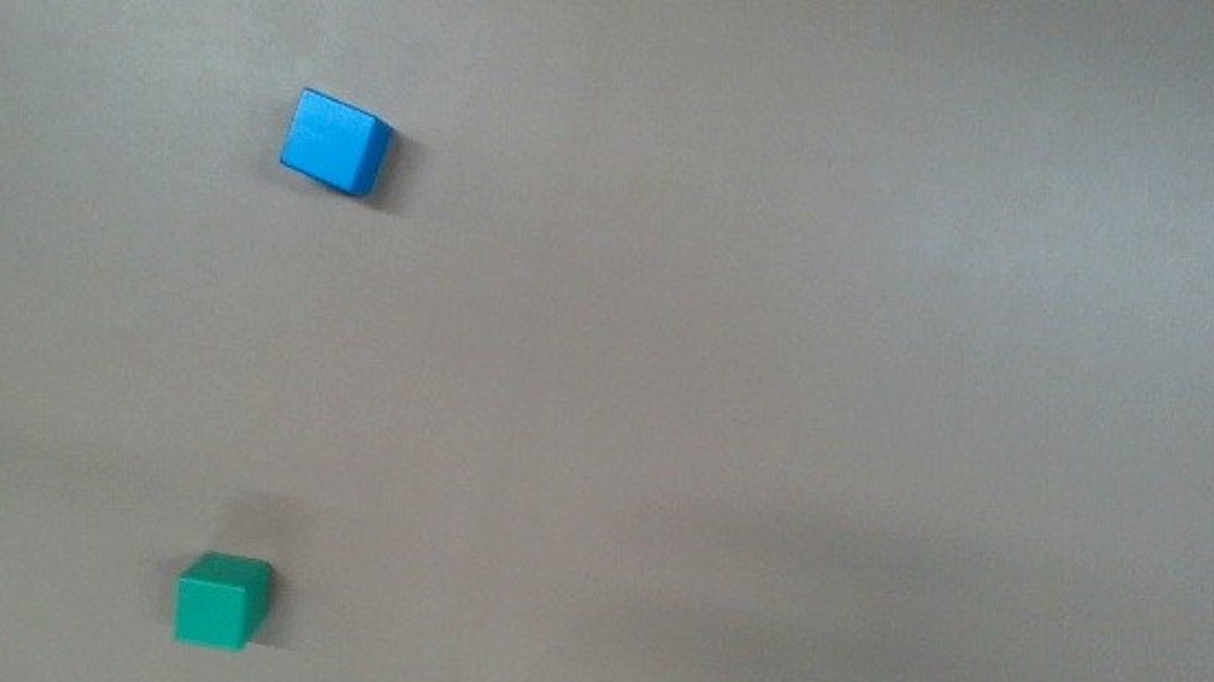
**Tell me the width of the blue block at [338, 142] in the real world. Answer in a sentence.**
To grasp the blue block at [338, 142], the gripper must open about 58 mm.

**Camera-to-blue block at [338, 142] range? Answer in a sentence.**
The estimated depth of the blue block at [338, 142] from the camera is 518 mm.

